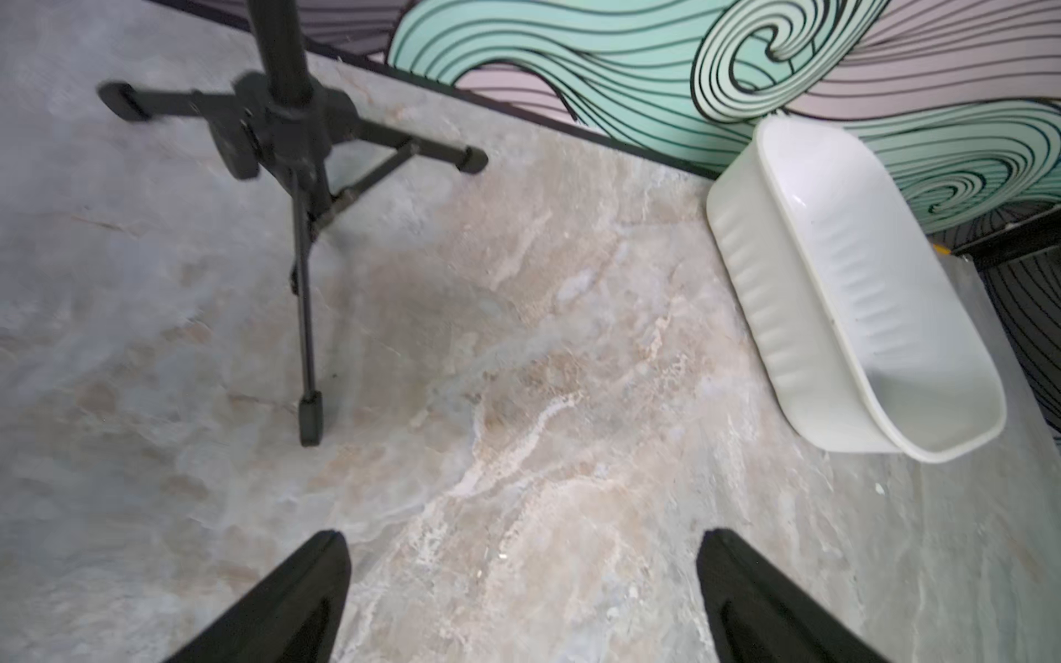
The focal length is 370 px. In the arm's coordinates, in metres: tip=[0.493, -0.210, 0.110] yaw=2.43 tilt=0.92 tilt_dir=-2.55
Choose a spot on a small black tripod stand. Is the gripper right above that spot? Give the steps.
Small black tripod stand: pixel (298, 144)
Where the gripper would land: (454, 527)
Offset right in the picture ≈ -0.084 m
Offset up in the picture ≈ 0.132 m
Picture right, in the arm's axes = (cos(yaw), sin(yaw)) = (cos(2.43), sin(2.43)) = (-0.757, 0.653)
Picture up, in the arm's axes = (-sin(yaw), cos(yaw)) = (-0.653, -0.757)
Move = offset right × picture right + offset up × picture up = -0.084 × (-0.757, 0.653) + 0.132 × (-0.653, -0.757) = (-0.023, -0.155) m
Target = tip + move = (0.493, -0.210) + (-0.023, -0.155) = (0.470, -0.365) m
Length of the move = √((-0.023)² + (-0.155)²) = 0.157 m
Lined up (within 0.02 m)? 0.157 ≥ 0.02, so no
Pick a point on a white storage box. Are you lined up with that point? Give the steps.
White storage box: pixel (850, 298)
Where the gripper would land: (454, 527)
Offset right in the picture ≈ 0.369 m
Offset up in the picture ≈ 0.183 m
Picture right, in the arm's axes = (cos(yaw), sin(yaw)) = (cos(2.43), sin(2.43)) = (-0.757, 0.653)
Picture up, in the arm's axes = (-sin(yaw), cos(yaw)) = (-0.653, -0.757)
Move = offset right × picture right + offset up × picture up = 0.369 × (-0.757, 0.653) + 0.183 × (-0.653, -0.757) = (-0.399, 0.102) m
Target = tip + move = (0.493, -0.210) + (-0.399, 0.102) = (0.094, -0.108) m
Length of the move = √((-0.399)² + 0.102²) = 0.412 m
Lined up (within 0.02 m)? 0.412 ≥ 0.02, so no
